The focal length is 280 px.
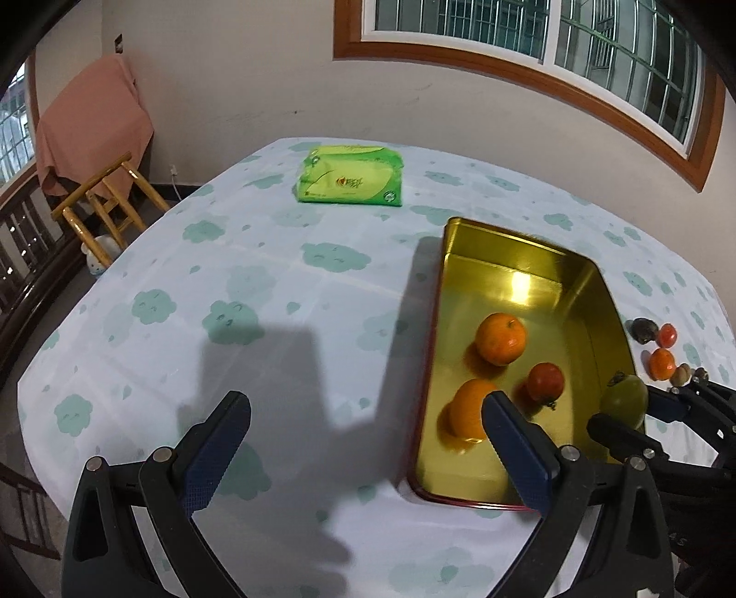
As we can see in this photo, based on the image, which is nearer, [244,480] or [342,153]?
[244,480]

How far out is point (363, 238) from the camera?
300 mm

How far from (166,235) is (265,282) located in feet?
0.672

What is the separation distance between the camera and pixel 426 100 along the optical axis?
77.1cm

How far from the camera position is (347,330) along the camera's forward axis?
0.735ft

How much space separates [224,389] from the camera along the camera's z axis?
18.6cm

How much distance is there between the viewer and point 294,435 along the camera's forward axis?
169mm

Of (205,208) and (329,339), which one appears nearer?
(329,339)

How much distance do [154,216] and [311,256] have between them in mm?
2033

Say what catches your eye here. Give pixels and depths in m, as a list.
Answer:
- cloud-printed pale tablecloth (276,285): 0.253 m

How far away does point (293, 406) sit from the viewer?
0.598 ft

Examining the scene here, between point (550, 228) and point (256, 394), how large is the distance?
0.435m

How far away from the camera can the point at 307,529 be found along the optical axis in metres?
0.130

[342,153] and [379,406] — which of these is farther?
[342,153]

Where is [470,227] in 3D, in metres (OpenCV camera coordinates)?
(0.099, -0.082, 0.250)

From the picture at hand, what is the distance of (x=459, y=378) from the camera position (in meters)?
0.199

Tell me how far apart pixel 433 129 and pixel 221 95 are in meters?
1.064

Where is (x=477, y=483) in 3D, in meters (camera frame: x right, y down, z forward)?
(0.072, 0.110, 0.149)
